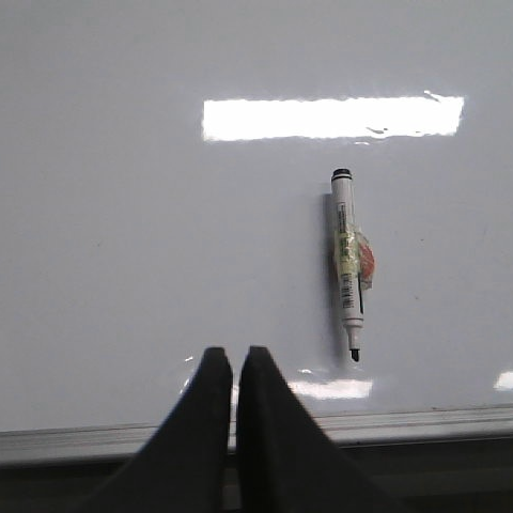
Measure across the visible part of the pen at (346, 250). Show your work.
True span ≈ 13.7 cm
Endpoints: (341, 169), (353, 360)
Apparent span = √((353 - 341)² + (360 - 169)²) = 191 px
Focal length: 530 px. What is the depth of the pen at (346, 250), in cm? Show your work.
Distance = focal length × true span / apparent span = 530 × 13.7 / 191 = 38.0 cm
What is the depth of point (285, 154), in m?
0.41
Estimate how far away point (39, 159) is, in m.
0.39
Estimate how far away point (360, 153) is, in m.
0.42
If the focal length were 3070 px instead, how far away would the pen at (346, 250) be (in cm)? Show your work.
Distance = focal length × true span / apparent span = 3070 × 13.7 / 191 = 220.2 cm
